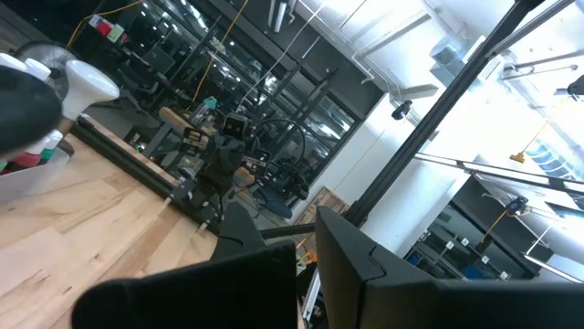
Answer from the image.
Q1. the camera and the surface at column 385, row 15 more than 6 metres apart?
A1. no

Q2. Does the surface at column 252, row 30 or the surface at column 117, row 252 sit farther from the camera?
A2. the surface at column 252, row 30

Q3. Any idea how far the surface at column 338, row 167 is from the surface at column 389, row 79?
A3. 1.42 metres

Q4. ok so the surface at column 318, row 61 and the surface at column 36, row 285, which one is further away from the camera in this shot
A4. the surface at column 318, row 61

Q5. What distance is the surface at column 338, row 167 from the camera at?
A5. 4.30 metres

